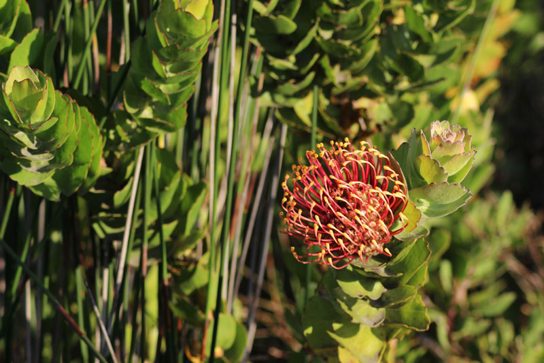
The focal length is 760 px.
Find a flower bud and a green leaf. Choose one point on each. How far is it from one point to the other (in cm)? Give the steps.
Flower bud: at (449, 148), depth ≈ 53.4 cm
Green leaf: at (439, 198), depth ≈ 54.4 cm
Gap across the image ≈ 3.5 cm
Depth gap = 54.4 − 53.4 = 1.0 cm
Total distance = √(gap across the image² + depth gap²) = √(3.5² + 1.0²) = 3.6 cm
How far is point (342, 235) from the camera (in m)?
0.568
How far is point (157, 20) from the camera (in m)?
0.560
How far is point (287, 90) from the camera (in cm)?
67.5
